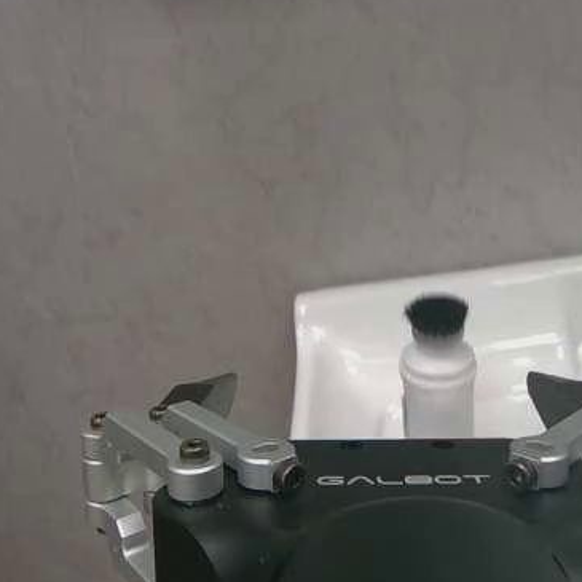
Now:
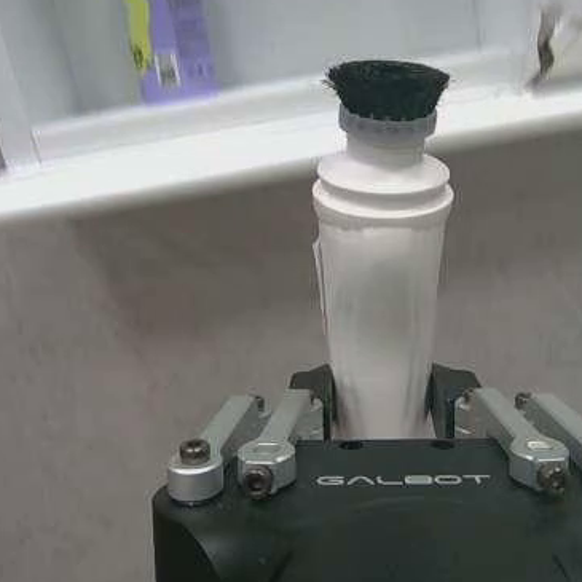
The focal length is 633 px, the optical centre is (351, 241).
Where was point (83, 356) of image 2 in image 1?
[113, 11]
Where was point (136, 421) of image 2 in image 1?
[166, 94]
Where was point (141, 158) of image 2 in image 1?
out of view
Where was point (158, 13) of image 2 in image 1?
out of view
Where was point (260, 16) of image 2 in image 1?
out of view
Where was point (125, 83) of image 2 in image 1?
out of view
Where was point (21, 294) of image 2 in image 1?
out of view
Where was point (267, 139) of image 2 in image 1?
out of view
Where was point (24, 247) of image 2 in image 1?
out of view
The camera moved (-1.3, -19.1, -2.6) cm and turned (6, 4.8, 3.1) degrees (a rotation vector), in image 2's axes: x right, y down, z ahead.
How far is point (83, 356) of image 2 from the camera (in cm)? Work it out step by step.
In image 1: (113, 11)
Lens distortion: small
With the camera's turn undone = (113, 11) rotated by (-6, -4.8, -3.1) degrees = (48, 91)
Parallax in y = 91 - 356 = -265 px
Pixels from centre = 91 - 241 = -150 px
Depth = (focal length × move down - pixels from centre × move ahead) / parallax = (633 × (-19.1) - (-150) × (-2.6)) / (-265) = (-12090.3 - 390) / (-265) = -12480.3 / (-265) = 47.1 cm
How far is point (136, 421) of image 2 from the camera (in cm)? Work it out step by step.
In image 1: (166, 94)
Lens distortion: small
With the camera's turn undone = (166, 94) rotated by (-6, -4.8, -3.1) degrees = (105, 171)
Parallax in y = 171 - 421 = -250 px
Pixels from centre = 171 - 241 = -70 px
Depth = (focal length × move down - pixels from centre × move ahead) / parallax = (633 × (-19.1) - (-70) × (-2.6)) / (-250) = (-12090.3 - 182) / (-250) = -12272.3 / (-250) = 49.1 cm
